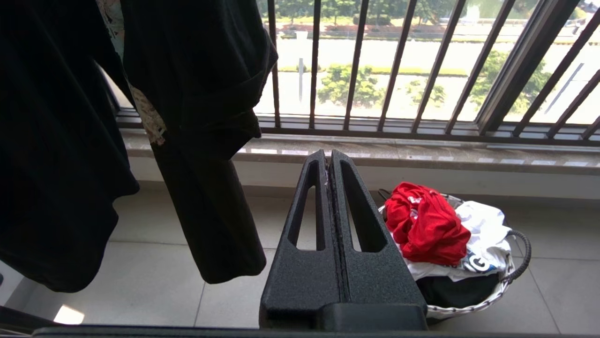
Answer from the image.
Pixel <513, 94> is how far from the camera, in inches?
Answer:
I'd say 42.8 in.
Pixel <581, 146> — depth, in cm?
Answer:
121.0 cm.
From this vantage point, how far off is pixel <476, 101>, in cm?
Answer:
120.1 cm.
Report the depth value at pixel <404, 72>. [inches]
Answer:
About 44.6 in.
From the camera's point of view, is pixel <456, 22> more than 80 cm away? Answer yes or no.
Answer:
Yes
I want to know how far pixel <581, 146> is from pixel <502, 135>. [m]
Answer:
Around 0.332 m.
